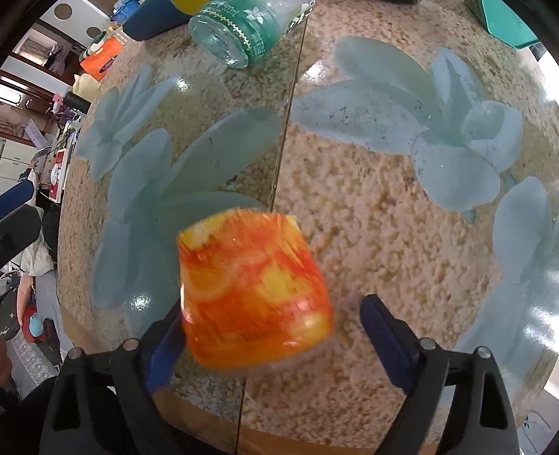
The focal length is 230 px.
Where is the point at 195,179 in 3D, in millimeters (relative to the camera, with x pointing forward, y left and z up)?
(146, 57, 33)

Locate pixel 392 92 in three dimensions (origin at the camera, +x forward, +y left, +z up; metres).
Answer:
(0.117, -0.075, 0.091)

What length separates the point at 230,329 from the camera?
67 millimetres

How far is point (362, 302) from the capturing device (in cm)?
11.0

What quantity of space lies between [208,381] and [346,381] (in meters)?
0.099

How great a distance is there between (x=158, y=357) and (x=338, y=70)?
0.190 metres

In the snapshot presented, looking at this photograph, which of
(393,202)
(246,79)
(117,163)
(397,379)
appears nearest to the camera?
(397,379)

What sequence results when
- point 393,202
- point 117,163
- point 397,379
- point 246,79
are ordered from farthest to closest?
point 117,163
point 246,79
point 393,202
point 397,379

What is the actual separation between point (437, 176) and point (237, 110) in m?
0.138

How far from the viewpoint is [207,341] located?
0.224ft

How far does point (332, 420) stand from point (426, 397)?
0.110m

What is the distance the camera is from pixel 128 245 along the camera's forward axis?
0.523 feet

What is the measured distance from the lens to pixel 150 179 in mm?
158

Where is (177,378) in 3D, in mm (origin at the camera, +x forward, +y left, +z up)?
(140, 84, -122)

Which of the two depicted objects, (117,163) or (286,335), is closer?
(286,335)

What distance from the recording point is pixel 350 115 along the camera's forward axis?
123 millimetres

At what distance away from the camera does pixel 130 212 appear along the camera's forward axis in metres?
0.162

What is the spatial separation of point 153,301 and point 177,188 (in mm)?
89

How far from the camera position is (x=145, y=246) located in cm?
15.4

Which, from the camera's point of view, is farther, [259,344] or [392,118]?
[392,118]

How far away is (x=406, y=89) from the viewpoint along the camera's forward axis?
115mm

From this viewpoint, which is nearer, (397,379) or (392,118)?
(397,379)

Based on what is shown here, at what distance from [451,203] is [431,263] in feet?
0.124
